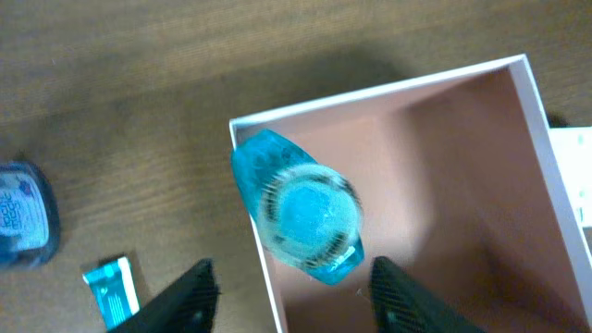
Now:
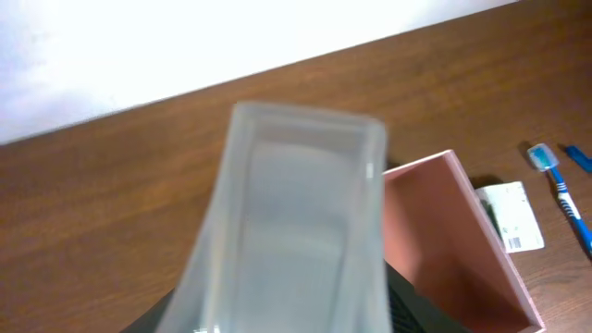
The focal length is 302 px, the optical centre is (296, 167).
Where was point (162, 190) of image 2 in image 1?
[66, 86]
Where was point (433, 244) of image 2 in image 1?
[454, 203]
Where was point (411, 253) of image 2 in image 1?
[419, 213]
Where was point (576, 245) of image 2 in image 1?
out of view
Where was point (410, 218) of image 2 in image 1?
[427, 163]
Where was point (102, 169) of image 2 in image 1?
out of view
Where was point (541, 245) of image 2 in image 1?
out of view
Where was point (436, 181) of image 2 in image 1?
[480, 110]
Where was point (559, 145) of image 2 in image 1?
out of view
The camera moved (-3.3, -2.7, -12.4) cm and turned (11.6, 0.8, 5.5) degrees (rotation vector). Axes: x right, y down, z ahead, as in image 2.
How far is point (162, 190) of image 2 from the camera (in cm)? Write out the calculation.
Match in image 1: (66, 86)
Lens distortion: small
Without the rotation = (66, 86) rotated by (-11.6, -0.8, -5.5) degrees = (62, 170)
Disparity in x = 62 - 162 = -100 px
Pixels from centre = 62 - 296 = -234 px
Depth = (focal length * move right - pixels from centre * move ahead) / disparity = (302 * (-3.3) - (-234) * (-12.4)) / (-100) = (-996.6 - 2901.6) / (-100) = -3898.2 / (-100) = 39.0 cm
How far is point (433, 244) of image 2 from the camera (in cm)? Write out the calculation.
Match in image 1: (454, 203)
Lens distortion: small
Without the rotation = (454, 203) rotated by (-11.6, -0.8, -5.5) degrees = (461, 251)
Disparity in x = 461 - 433 = 28 px
Pixels from centre = 461 - 296 = 165 px
Depth = (focal length * move right - pixels from centre * move ahead) / disparity = (302 * (-3.3) - 165 * (-12.4)) / 28 = (-996.6 - (-2046)) / 28 = 1049.4 / 28 = 37.5 cm
